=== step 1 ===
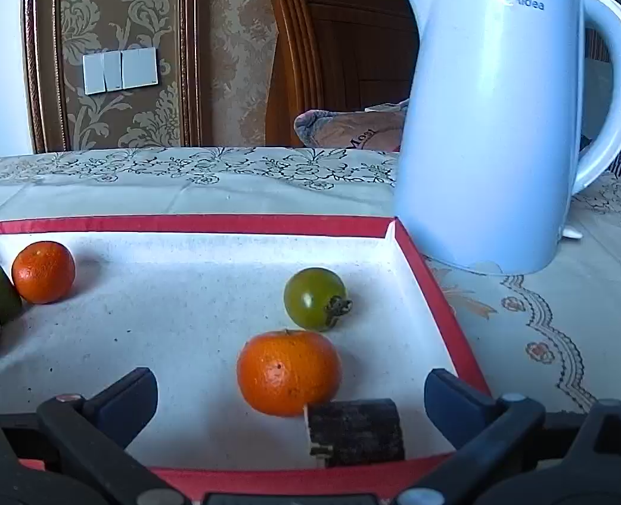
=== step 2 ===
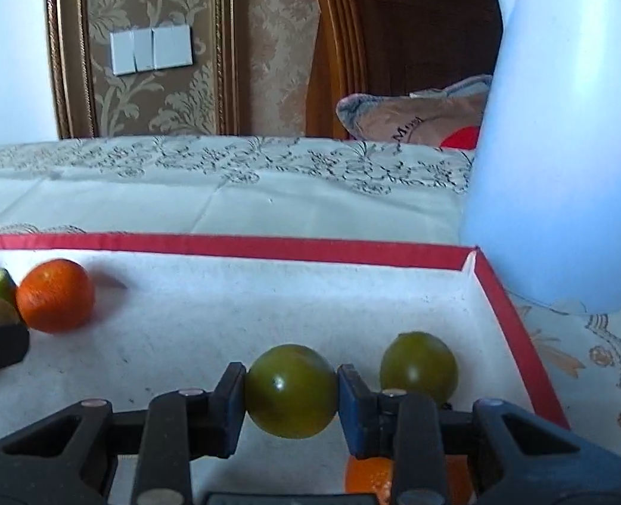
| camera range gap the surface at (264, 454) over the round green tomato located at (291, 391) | 3.7 cm |
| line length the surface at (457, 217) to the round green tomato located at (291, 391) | 27.3 cm |
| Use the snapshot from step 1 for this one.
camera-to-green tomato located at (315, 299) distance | 22.8 cm |
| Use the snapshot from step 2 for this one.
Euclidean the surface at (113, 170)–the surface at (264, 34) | 74.7 cm |
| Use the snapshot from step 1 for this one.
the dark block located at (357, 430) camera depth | 14.5 cm |
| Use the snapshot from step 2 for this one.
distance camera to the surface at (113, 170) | 43.7 cm |
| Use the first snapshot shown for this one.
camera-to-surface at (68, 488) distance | 5.1 cm |
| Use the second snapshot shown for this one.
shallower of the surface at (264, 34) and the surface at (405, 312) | The surface at (405, 312) |
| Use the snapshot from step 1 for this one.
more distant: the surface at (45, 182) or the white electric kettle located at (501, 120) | The surface at (45, 182) |
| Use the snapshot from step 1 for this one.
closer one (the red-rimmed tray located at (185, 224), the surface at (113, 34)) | The red-rimmed tray located at (185, 224) |
